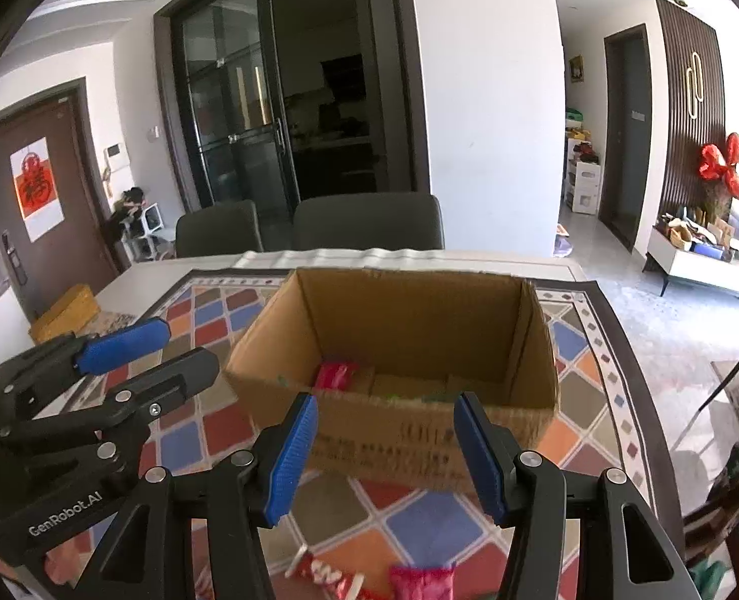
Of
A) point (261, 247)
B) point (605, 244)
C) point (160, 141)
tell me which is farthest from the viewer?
point (605, 244)

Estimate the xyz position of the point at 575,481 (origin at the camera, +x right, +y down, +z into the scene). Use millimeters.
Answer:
(53, 46, 57)

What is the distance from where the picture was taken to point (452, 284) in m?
0.28

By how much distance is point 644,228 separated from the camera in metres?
1.72

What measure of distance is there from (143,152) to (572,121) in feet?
14.16

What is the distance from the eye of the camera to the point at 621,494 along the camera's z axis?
0.145 feet

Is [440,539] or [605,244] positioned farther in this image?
[605,244]

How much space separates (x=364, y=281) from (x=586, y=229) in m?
3.08

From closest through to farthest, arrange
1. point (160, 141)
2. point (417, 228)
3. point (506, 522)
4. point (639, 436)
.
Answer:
point (506, 522), point (639, 436), point (417, 228), point (160, 141)

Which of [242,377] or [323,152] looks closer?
[242,377]

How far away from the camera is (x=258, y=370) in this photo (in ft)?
0.83

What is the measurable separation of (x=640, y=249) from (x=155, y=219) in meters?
3.72

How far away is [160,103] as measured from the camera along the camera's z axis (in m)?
1.33

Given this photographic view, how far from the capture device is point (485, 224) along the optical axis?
132.9 cm

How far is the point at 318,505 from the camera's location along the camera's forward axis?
249 millimetres

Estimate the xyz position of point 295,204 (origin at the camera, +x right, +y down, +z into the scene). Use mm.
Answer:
(-414, -532, 1639)

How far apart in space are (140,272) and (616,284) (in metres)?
2.64

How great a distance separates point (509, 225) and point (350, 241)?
2.999 ft

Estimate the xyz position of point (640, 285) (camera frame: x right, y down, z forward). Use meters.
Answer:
(1.944, -0.136, 1.605)

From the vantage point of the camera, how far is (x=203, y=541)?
21.0 centimetres

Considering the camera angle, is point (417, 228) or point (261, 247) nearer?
point (417, 228)

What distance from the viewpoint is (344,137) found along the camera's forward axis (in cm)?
240.3

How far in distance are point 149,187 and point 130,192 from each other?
16.6 cm
